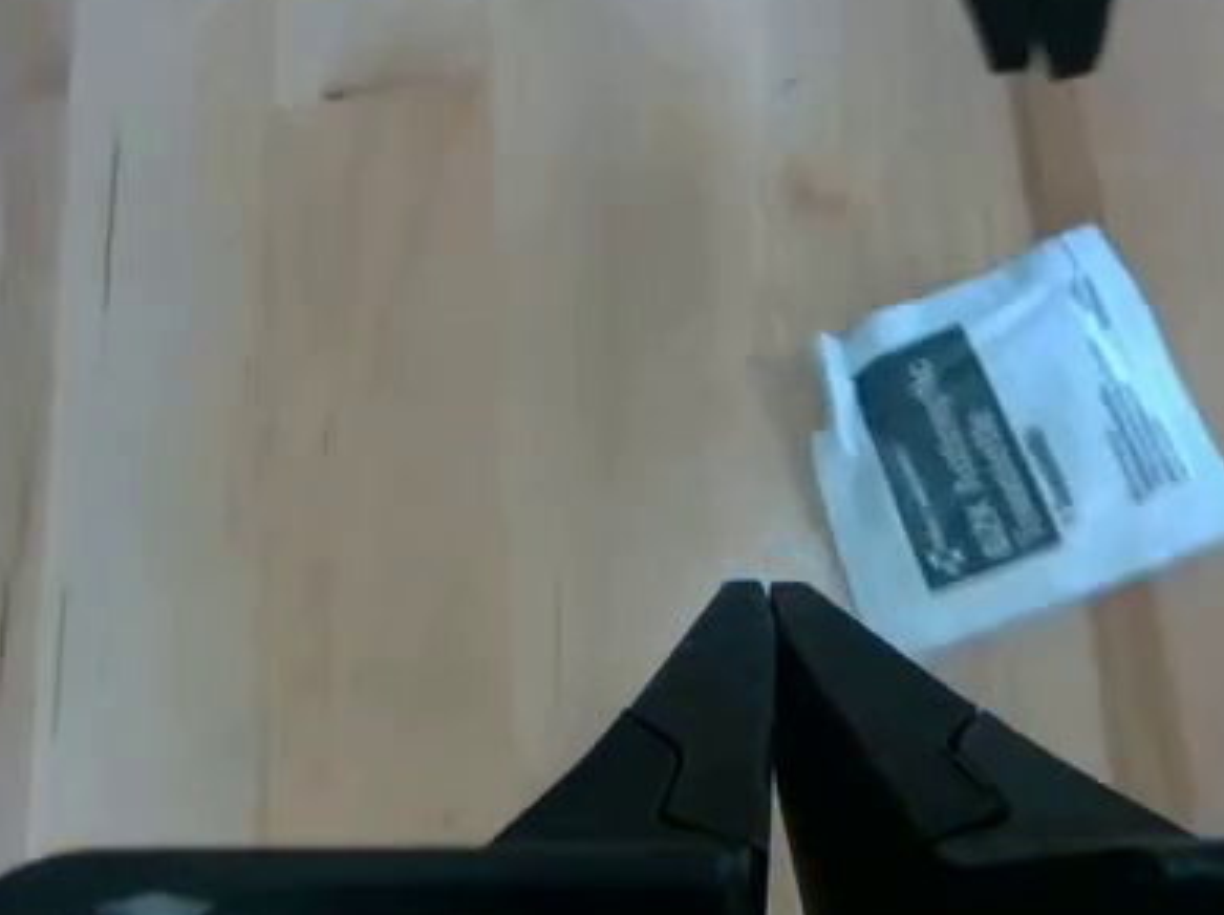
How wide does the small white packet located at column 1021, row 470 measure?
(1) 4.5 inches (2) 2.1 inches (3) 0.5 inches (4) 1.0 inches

2

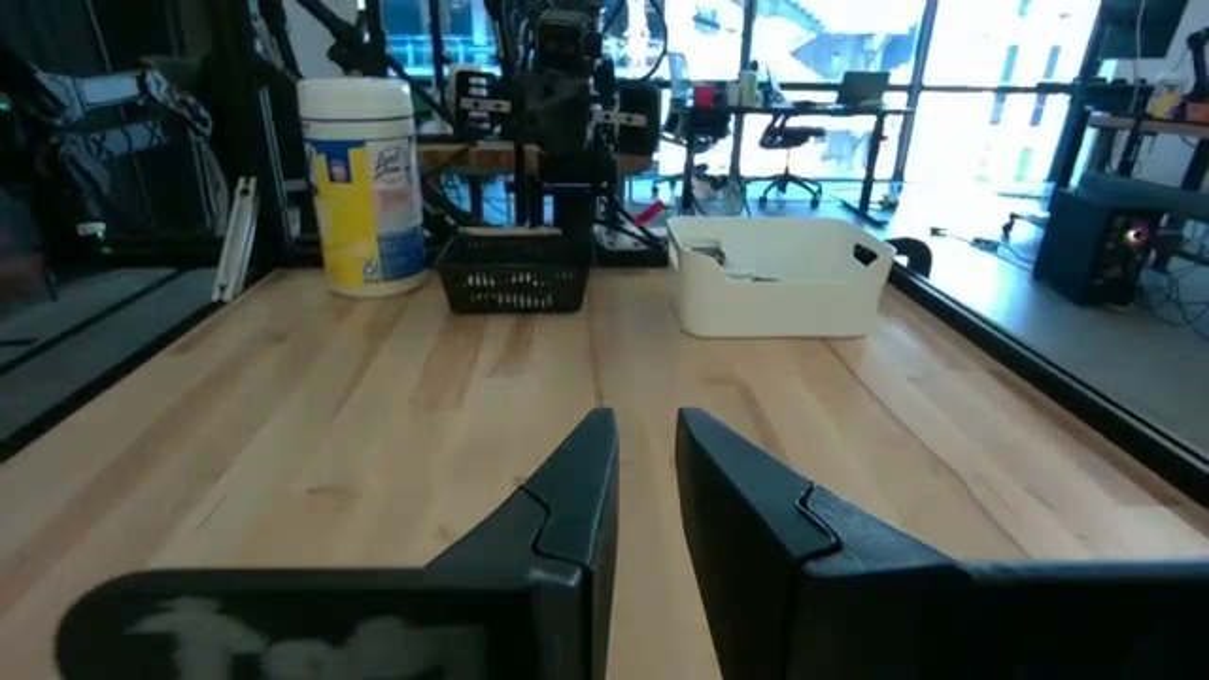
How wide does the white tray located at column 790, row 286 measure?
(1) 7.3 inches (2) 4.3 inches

1

